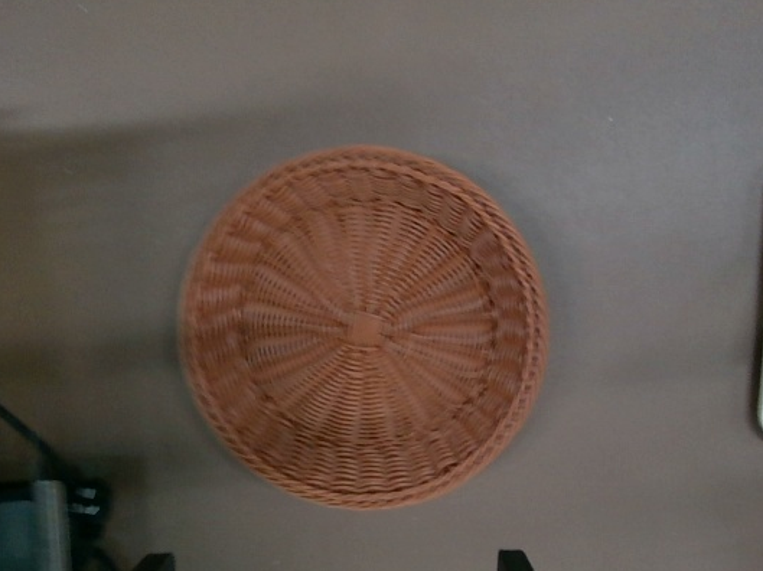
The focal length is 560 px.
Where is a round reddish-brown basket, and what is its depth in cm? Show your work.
Location: (364, 329)
Edge pixels: (236, 198), (494, 456)
Apparent span = √((494 - 236)² + (456 - 198)²) = 365 px
Real span ≈ 28.9 cm
Distance from the camera = focal length × real span / apparent span = 560 × 28.9 / 365 = 44.3 cm
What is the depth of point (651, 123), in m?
0.472
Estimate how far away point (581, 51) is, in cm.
46.2
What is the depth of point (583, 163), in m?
0.476
